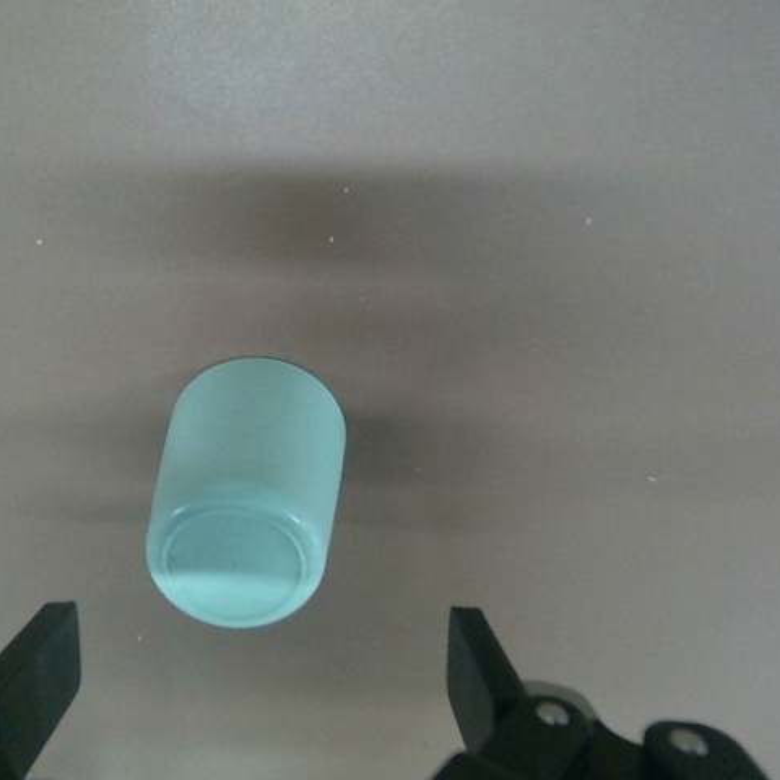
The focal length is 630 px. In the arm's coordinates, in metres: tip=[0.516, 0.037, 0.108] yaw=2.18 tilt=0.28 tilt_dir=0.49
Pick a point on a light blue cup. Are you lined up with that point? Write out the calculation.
Light blue cup: at (244, 507)
Going straight down, the gripper lands at: (277, 550)
Gap right in the picture ≈ -0.010 m
Gap up in the picture ≈ 0.015 m
Picture right, in the arm's axes = (cos(yaw), sin(yaw)) = (cos(2.18), sin(2.18)) = (-0.572, 0.820)
Picture up, in the arm's axes = (-sin(yaw), cos(yaw)) = (-0.820, -0.572)
Move = gap right × picture right + gap up × picture up = -0.010 × (-0.572, 0.820) + 0.015 × (-0.820, -0.572) = (-0.007, -0.017) m
Target = tip + move = (0.516, 0.037) + (-0.007, -0.017) = (0.509, 0.020) m
Distance to move = √((-0.007)² + (-0.017)²) = 0.018 m
Lined up (within 0.02 m)? 0.018 < 0.02, so yes
